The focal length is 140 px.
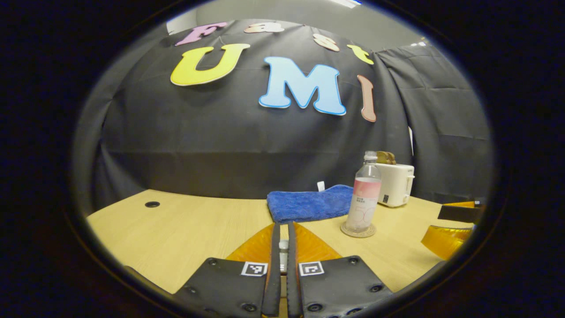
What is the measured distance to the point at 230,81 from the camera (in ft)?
1.438

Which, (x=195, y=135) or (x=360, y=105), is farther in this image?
(x=360, y=105)

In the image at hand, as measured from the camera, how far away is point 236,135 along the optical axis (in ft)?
1.526

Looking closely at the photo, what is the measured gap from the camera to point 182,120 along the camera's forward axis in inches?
16.04

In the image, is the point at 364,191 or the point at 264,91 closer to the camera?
the point at 364,191

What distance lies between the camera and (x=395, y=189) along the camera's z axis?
373mm

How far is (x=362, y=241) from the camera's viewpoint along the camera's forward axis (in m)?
0.227

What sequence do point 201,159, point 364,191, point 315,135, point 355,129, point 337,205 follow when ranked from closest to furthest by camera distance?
point 364,191 < point 337,205 < point 201,159 < point 315,135 < point 355,129

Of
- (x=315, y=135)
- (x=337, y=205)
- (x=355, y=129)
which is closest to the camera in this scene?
(x=337, y=205)

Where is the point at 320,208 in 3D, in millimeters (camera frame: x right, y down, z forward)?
(112, 150, 385)

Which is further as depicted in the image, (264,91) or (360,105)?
(360,105)

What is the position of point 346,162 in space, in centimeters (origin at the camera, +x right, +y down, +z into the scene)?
(28.3, -0.4, 57.9)

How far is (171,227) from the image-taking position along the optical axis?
21.5cm

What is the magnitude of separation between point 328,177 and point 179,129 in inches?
24.75

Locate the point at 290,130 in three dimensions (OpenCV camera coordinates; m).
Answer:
(0.028, -0.137, 0.509)

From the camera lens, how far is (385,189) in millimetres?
413

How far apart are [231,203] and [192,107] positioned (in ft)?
1.403

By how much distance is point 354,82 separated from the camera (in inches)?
22.43

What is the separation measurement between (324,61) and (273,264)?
2.755 feet

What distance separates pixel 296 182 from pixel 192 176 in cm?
39.4

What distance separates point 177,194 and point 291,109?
0.588 m

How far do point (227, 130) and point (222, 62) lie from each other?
1.197 ft

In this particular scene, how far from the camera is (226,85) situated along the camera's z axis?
1.432 ft
